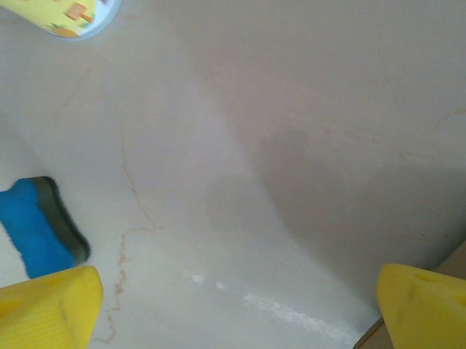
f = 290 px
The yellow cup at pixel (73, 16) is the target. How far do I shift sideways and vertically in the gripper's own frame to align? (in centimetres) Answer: 9.7cm left, 8.4cm up
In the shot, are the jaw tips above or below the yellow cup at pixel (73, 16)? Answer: below
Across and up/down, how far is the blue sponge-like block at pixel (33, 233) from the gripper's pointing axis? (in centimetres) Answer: 13.4cm left, 4.4cm down
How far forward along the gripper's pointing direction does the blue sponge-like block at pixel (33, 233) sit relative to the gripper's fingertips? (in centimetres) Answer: 8.1cm
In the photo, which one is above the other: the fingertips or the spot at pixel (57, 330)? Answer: the fingertips
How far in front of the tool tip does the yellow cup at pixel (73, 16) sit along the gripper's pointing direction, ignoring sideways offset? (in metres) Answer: 0.122m
